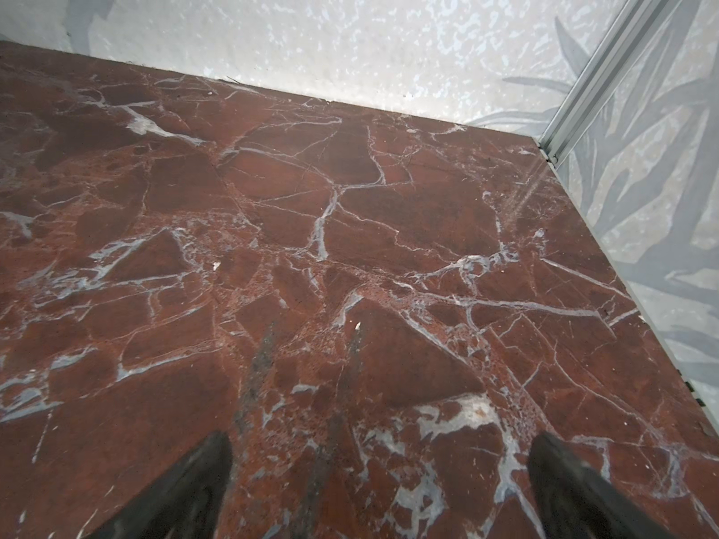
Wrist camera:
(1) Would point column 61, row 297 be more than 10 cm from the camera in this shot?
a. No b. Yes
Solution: b.
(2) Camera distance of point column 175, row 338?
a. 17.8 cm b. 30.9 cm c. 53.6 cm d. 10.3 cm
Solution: a.
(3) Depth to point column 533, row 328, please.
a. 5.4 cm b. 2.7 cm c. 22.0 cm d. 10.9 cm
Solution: c.
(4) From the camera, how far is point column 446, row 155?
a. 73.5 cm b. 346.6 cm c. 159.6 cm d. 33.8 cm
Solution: d.
